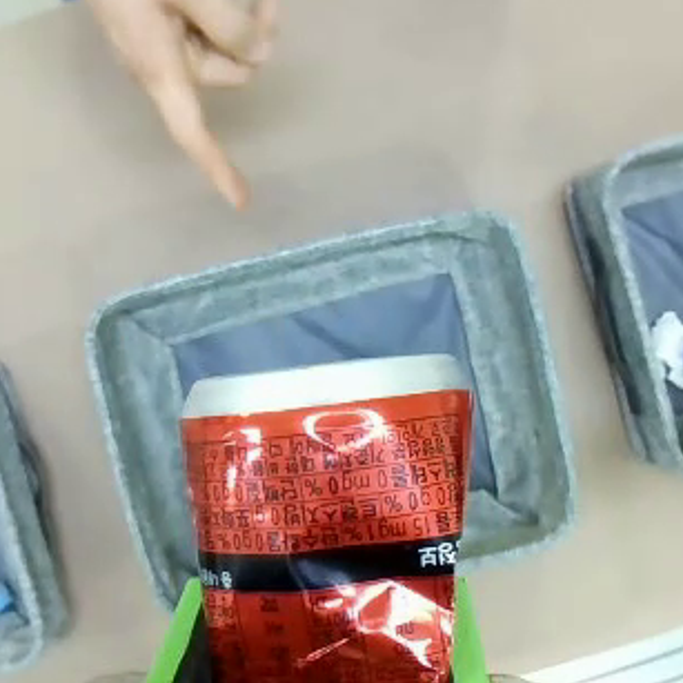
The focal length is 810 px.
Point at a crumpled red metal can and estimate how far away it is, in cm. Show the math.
Location: (332, 617)
Opposite edges: (213, 650), (454, 624)
Apparent span = √((454 − 213)² + (650 − 624)²) = 242 px
True span ≈ 3.8 cm
Depth = focal length × true span / apparent span = 810 × 3.8 / 242 = 12.7 cm
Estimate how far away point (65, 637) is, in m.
0.60
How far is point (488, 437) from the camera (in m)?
0.56
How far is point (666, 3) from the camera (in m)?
0.54
